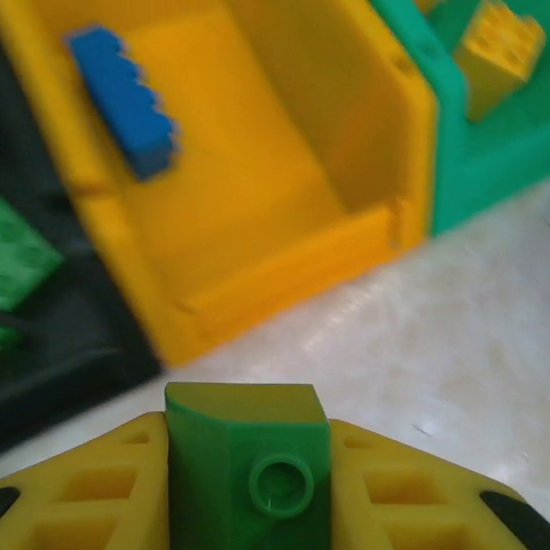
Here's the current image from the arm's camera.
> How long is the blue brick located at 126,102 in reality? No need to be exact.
Looks like 7 cm.
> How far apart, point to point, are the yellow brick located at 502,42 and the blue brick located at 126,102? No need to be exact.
It's about 17 cm.
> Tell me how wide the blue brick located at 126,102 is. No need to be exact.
Somewhere near 2 cm.
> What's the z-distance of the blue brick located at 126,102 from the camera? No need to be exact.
It's roughly 19 cm from the lens.
